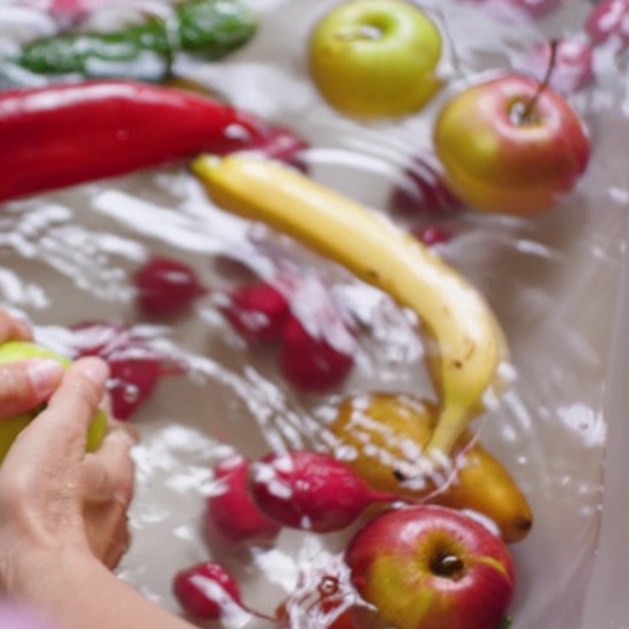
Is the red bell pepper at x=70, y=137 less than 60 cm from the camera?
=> no
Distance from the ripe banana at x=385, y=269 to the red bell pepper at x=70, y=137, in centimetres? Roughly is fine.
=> roughly 17 cm
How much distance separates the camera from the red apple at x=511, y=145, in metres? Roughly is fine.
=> roughly 0.94 m
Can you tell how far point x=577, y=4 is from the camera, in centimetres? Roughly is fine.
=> roughly 101 cm
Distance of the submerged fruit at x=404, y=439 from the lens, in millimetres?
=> roughly 902 mm
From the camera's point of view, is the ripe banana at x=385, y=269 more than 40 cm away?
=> yes
